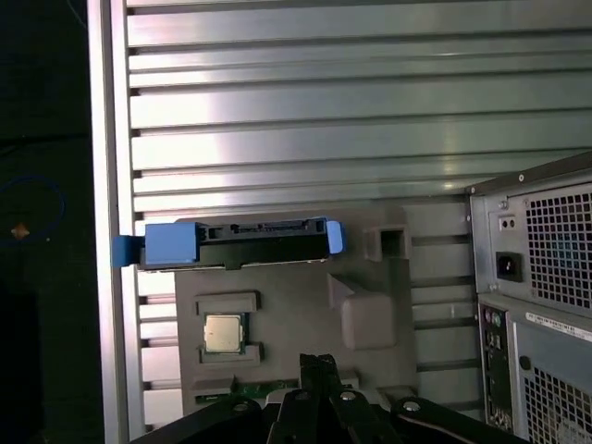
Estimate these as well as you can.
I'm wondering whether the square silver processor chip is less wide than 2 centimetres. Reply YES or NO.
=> NO.
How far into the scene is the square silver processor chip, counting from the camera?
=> 32.0 centimetres.
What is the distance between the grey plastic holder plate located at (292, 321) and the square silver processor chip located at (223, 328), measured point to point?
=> 6.2 centimetres.
